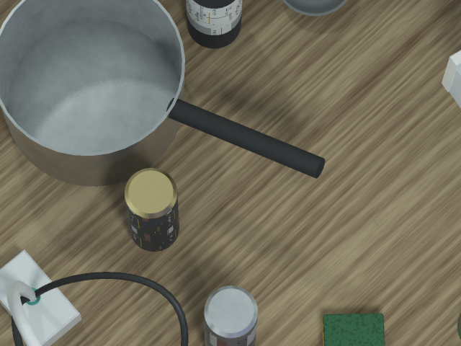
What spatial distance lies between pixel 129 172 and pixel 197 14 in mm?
182

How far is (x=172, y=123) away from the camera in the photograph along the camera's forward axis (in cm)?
209.8

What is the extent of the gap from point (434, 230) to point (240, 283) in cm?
21.6

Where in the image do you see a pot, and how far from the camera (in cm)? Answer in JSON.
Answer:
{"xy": [107, 91], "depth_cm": 217.2}

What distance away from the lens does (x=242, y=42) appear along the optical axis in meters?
2.195

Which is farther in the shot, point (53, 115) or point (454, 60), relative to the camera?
point (53, 115)

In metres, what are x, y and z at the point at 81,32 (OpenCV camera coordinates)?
(-0.163, -0.154, 2.193)

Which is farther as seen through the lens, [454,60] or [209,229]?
[209,229]

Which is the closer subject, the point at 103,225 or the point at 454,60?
the point at 454,60

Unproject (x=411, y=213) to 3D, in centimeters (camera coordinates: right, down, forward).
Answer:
(19.4, 4.3, 213.7)

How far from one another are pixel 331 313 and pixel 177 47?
0.323 metres

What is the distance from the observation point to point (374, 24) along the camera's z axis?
7.226 feet

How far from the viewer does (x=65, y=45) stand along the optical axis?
2188mm

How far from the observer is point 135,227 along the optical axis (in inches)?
80.80

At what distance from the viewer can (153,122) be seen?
2161 millimetres

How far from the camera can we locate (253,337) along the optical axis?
2017 mm

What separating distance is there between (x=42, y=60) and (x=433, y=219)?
0.458 m

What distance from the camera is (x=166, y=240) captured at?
208.9 centimetres
